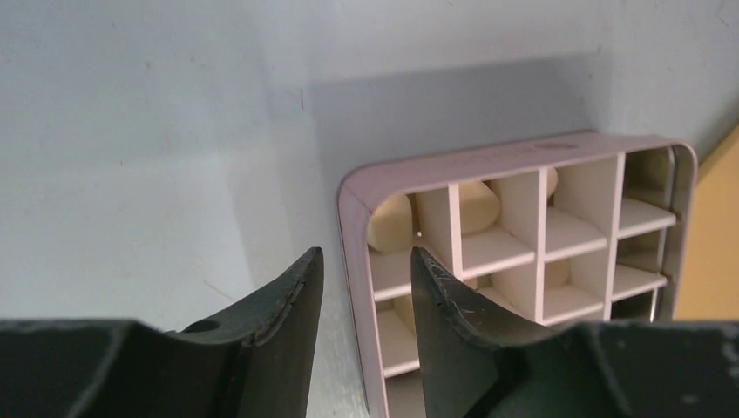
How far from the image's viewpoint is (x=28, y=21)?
152 mm

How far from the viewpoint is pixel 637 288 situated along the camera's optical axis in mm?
216

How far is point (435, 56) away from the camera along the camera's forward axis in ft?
0.65

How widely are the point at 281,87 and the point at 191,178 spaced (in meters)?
0.06

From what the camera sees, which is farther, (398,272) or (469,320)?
(398,272)

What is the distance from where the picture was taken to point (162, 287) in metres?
0.19

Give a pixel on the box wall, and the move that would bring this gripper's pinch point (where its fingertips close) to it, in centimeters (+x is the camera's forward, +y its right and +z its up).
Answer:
(352, 226), offset (3.1, -0.7, 1.0)

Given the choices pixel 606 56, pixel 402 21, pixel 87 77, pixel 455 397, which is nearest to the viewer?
pixel 455 397

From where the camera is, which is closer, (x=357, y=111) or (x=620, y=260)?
(x=357, y=111)

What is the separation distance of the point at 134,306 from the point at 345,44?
0.566 feet

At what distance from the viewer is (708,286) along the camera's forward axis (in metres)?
0.31

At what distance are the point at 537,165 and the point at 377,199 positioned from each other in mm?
77

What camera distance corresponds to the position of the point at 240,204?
0.19 metres

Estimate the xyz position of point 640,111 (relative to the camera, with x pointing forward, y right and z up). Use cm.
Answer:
(24.3, 17.5, 6.4)

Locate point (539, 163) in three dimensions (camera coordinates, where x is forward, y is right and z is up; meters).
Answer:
(0.174, 0.078, 0.022)

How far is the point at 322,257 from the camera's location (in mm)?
135

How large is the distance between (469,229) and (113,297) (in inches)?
7.45

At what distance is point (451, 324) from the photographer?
75 millimetres
